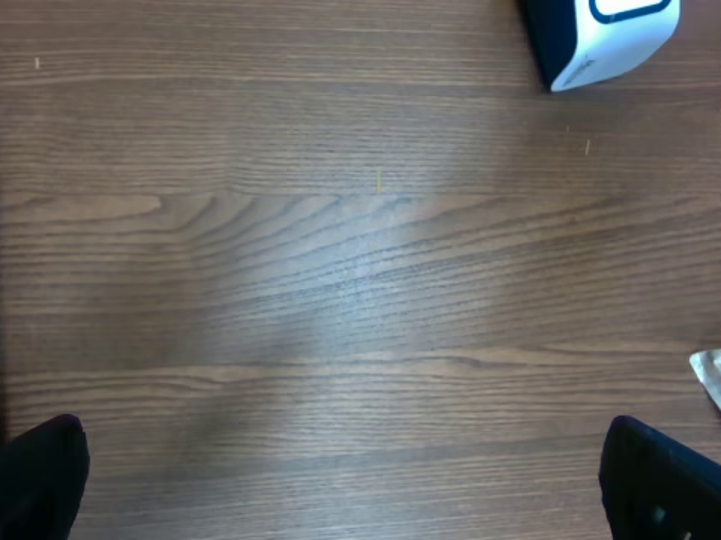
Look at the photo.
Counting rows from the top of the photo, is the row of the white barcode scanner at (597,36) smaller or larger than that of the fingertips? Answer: Smaller
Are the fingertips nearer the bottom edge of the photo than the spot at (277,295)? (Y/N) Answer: Y
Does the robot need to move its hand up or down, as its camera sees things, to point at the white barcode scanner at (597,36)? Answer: Up
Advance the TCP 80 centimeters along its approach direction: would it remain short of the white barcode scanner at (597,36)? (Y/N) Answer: N
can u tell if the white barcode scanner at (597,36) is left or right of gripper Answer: Right
